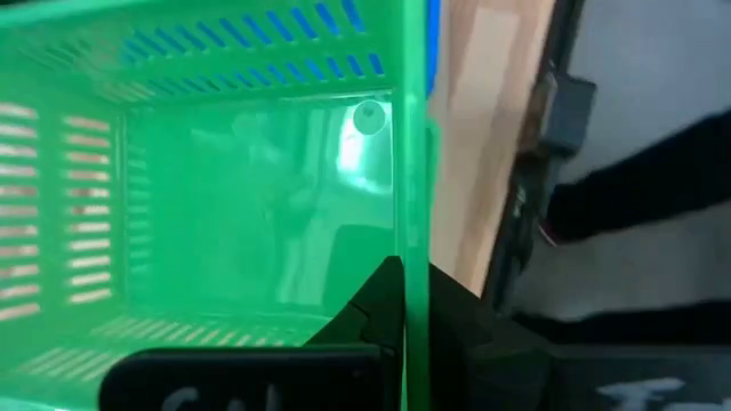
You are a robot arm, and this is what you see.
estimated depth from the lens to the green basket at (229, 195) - 0.200 m
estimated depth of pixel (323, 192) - 0.187 m
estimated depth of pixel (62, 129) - 0.191 m
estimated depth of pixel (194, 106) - 0.206 m
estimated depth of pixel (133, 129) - 0.213 m
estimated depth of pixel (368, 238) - 0.181 m
